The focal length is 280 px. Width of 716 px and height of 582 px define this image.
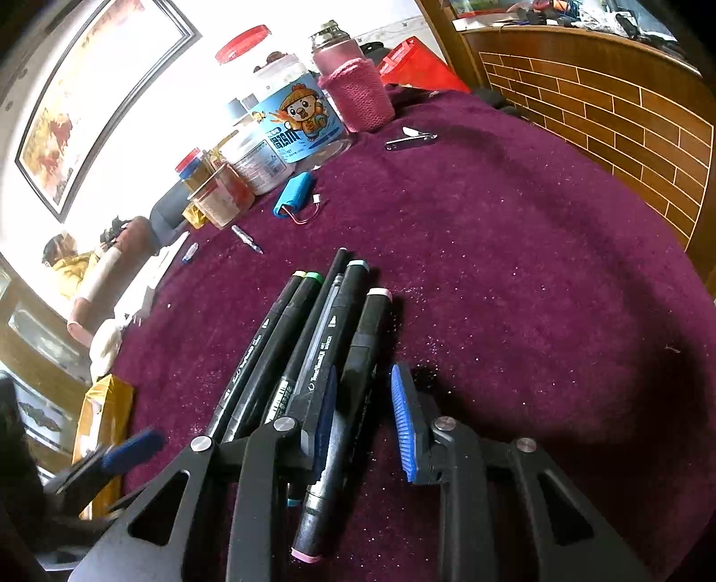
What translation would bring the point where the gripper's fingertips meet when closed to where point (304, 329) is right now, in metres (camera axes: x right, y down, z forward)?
(-0.035, -0.021, 0.034)

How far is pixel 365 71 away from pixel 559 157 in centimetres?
26.8

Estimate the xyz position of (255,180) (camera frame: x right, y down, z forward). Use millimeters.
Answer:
(-155, -182, 359)

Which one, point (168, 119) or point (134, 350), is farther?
point (168, 119)

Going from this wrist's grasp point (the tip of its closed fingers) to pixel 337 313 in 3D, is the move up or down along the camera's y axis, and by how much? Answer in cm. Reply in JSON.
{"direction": "up", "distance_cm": 3.1}

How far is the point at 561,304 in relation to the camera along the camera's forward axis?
0.341ft

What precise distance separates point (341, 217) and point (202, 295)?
194mm

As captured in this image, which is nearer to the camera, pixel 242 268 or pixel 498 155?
pixel 498 155

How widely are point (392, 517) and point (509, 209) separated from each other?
179mm

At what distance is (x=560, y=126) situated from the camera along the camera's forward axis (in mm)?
534

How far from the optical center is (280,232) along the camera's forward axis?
27.2cm

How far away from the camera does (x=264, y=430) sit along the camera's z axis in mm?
74

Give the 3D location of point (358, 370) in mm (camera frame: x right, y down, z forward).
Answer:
(0, 32, 125)

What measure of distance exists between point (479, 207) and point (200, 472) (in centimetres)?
19.4

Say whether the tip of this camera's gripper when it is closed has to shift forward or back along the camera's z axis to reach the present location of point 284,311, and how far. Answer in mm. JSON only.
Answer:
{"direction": "forward", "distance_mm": 43}

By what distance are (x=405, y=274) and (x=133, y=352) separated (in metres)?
0.457

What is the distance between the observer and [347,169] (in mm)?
284

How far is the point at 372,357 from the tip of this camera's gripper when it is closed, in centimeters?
1.1

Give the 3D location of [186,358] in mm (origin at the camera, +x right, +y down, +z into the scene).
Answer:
(-173, 56, 232)

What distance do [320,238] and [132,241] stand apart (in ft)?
6.026

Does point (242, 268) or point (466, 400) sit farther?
point (242, 268)

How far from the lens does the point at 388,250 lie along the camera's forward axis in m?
0.180

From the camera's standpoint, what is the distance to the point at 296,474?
0.221 ft

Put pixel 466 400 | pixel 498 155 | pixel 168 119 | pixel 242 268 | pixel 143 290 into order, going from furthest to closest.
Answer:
pixel 168 119 → pixel 143 290 → pixel 242 268 → pixel 498 155 → pixel 466 400

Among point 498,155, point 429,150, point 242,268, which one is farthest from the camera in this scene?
point 242,268

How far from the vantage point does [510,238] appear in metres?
0.138

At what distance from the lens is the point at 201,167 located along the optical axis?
0.315 meters
